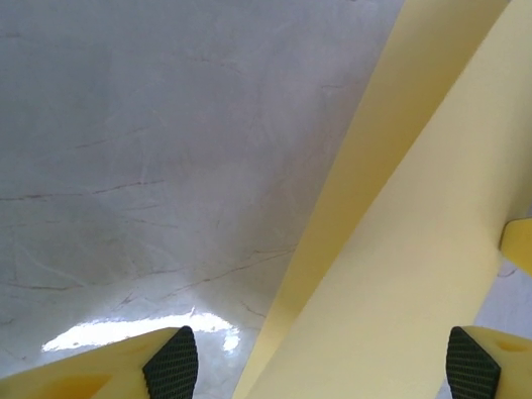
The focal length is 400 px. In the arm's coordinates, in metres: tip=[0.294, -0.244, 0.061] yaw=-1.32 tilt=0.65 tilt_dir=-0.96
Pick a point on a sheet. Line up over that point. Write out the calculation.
Sheet: pixel (404, 236)
Where the gripper would land: (241, 282)
Offset right in the image ≈ 0.062 m
Offset up in the image ≈ 0.006 m
Image right, in the arm's axes = (cos(yaw), sin(yaw)) = (cos(-1.32), sin(-1.32)) = (0.248, -0.969)
Image up, in the arm's axes = (-sin(yaw), cos(yaw)) = (0.969, 0.248)
Move = offset right × image right + offset up × image up = 0.062 × (0.248, -0.969) + 0.006 × (0.969, 0.248) = (0.021, -0.059) m
Goal = tip + move = (0.294, -0.244) + (0.021, -0.059) = (0.315, -0.303) m
Length of the move = √(0.021² + (-0.059)²) = 0.063 m
Lined up to begin with (within 0.02 m)? 0.063 ≥ 0.02, so no
